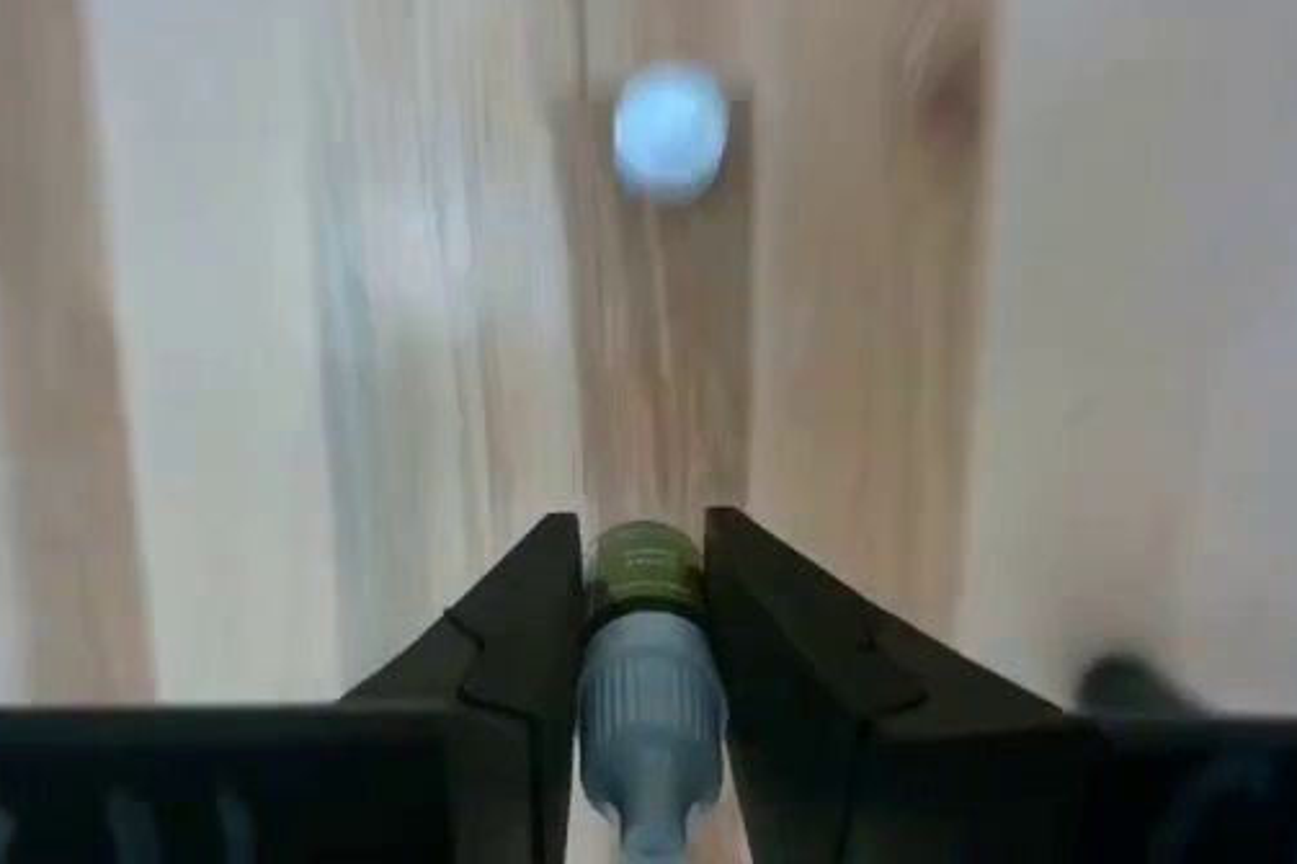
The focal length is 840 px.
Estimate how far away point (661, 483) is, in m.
0.17
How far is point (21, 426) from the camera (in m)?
0.17
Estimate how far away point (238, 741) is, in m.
0.04
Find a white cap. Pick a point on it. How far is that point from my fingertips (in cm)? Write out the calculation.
Where the fingertips would meet: pixel (651, 554), depth ≈ 11.0 cm
White cap: pixel (674, 101), depth ≈ 12.3 cm
Forward = object depth - fingertip depth = 12.3 - 11.0 = 1.3 cm
Right of the fingertips ≈ 0.5 cm
Down from the fingertips ≈ -6.4 cm
Total distance = √(forward² + right² + down²) = √(1.3² + 0.5² + (-6.4)²) = 6.5 cm
